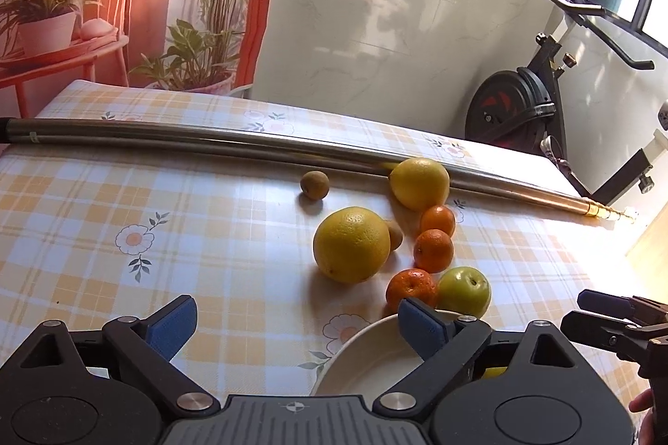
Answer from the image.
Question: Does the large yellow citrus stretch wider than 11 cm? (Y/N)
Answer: N.

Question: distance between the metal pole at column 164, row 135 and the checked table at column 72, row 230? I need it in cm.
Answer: 13.3 cm.

